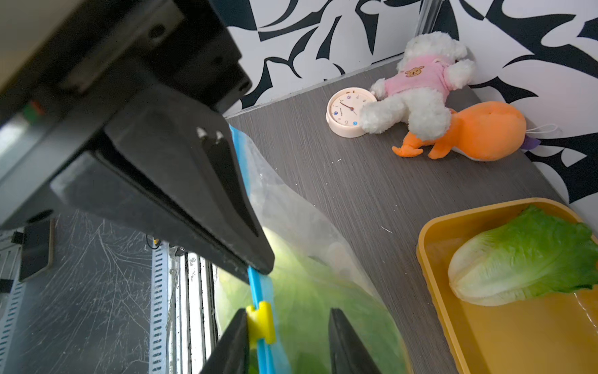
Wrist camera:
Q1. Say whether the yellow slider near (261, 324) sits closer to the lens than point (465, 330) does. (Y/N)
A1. Y.

